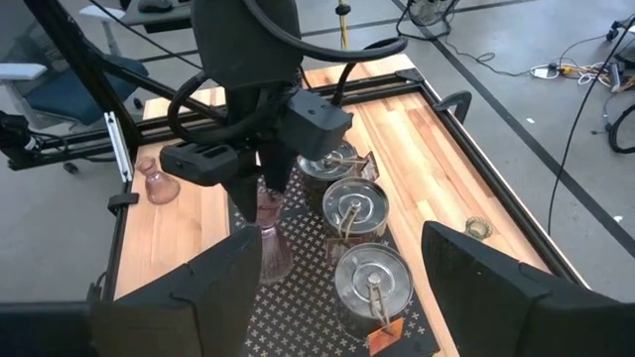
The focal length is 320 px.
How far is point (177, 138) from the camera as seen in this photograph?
0.78 meters

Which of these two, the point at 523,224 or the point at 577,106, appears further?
the point at 577,106

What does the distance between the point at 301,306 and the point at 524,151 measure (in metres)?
1.91

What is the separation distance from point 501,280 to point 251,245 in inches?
2.42

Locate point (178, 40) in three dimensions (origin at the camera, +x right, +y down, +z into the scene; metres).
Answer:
(-1.175, -1.202, 2.732)

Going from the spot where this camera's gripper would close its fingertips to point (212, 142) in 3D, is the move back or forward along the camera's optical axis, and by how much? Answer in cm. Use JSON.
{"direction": "forward", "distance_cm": 14.4}

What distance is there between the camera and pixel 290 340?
1.177 feet

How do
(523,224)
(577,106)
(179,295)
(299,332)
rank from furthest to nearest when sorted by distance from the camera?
(577,106) > (523,224) > (299,332) > (179,295)

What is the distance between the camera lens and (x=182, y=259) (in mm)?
579

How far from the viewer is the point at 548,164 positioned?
5.756 feet

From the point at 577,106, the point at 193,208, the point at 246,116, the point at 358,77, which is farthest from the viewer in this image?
the point at 577,106

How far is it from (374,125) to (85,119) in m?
1.51

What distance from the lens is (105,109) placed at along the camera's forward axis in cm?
68.2

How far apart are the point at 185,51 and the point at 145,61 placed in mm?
322

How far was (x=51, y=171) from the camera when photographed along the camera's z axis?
1863 millimetres

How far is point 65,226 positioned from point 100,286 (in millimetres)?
1369

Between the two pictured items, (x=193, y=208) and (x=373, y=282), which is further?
(x=193, y=208)

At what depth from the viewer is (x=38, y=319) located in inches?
1.40

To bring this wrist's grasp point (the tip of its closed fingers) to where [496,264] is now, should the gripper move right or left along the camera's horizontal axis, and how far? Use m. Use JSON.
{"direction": "right", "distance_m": 0.030}

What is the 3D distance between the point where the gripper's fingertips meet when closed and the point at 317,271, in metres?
0.32

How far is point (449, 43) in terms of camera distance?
2634mm

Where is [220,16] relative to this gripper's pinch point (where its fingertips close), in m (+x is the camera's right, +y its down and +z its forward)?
(-0.061, -0.107, 0.063)

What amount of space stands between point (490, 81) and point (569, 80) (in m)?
0.53

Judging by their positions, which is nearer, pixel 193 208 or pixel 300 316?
pixel 300 316

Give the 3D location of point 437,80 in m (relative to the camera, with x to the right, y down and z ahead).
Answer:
(0.883, -0.721, 2.316)

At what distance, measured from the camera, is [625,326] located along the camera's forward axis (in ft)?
0.14

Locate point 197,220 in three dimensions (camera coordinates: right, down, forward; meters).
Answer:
(-0.230, 0.079, 0.630)
